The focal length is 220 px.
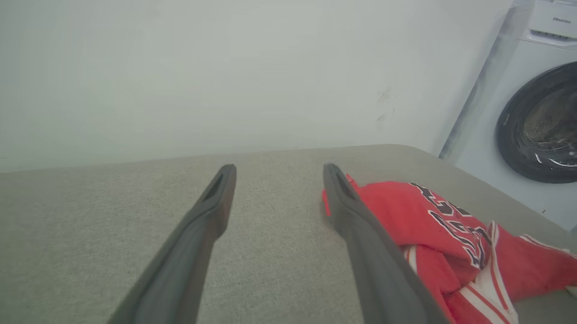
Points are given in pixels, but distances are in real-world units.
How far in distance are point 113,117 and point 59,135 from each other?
4.77 inches

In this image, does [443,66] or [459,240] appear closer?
[459,240]

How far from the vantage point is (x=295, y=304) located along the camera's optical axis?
0.204 m

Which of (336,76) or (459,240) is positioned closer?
(459,240)

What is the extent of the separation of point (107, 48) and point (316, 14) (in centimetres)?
49.9

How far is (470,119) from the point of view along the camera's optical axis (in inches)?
39.27

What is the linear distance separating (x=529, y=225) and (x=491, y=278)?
306mm

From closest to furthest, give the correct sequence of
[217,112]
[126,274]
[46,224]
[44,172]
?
[126,274] < [46,224] < [44,172] < [217,112]

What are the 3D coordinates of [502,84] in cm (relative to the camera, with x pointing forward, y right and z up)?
(86.8, 88.2, 29.3)

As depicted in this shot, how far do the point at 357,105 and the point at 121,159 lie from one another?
0.727 m

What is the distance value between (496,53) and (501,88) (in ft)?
0.477

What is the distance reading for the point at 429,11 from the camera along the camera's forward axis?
2.353 ft

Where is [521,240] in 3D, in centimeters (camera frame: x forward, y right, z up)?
(26.7, 30.1, -11.0)

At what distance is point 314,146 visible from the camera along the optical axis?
78.1 cm

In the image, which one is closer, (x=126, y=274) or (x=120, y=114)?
(x=126, y=274)

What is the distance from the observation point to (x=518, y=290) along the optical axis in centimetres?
21.9

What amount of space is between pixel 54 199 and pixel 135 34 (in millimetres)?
361

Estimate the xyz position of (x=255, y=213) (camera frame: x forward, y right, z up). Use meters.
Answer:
(0.298, -0.043, -0.078)

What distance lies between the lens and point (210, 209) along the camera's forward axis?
3.07 inches

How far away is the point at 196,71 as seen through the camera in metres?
0.532

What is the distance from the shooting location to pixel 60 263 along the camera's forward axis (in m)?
0.200

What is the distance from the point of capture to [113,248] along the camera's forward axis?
0.734 feet

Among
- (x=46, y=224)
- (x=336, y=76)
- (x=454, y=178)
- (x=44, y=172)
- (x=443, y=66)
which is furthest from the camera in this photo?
(x=443, y=66)
